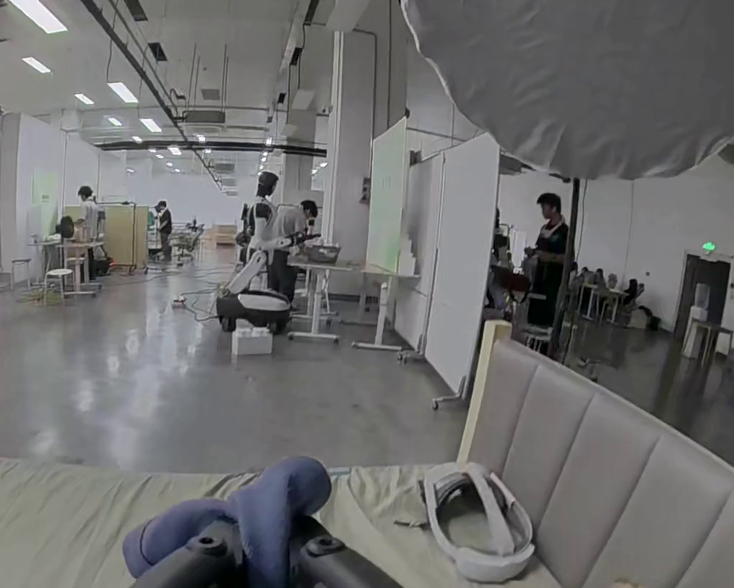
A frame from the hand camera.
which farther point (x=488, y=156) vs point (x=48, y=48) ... point (x=48, y=48)
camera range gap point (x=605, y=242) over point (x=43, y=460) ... 5.2 meters
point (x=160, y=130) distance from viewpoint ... 6.2 meters
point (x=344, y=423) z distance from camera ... 2.2 meters
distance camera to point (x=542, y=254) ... 3.7 meters
